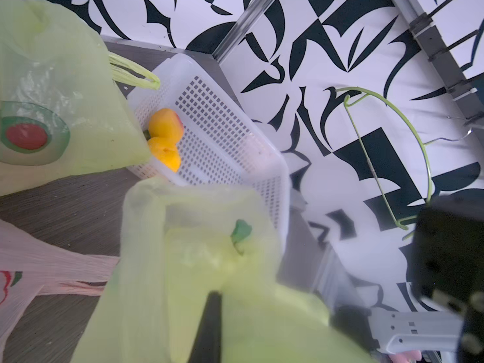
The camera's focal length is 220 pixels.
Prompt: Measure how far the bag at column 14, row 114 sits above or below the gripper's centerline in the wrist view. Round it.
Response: Up 6 centimeters.

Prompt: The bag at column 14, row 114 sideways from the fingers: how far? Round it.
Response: Left 14 centimeters.

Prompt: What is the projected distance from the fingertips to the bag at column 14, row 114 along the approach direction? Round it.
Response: 9 centimeters.

